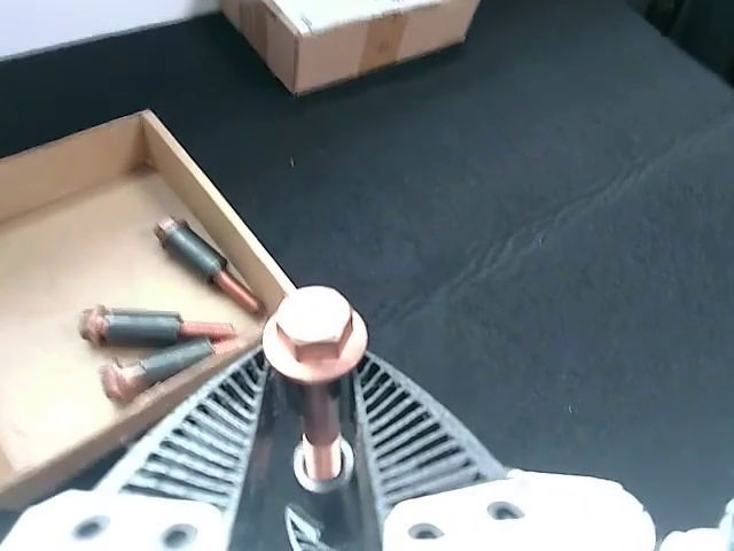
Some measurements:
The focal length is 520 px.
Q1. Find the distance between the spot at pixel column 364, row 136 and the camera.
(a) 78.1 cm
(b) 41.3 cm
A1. (b) 41.3 cm

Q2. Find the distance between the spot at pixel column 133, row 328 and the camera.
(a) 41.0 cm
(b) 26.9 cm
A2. (b) 26.9 cm

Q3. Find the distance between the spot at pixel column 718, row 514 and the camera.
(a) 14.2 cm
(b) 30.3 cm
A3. (b) 30.3 cm

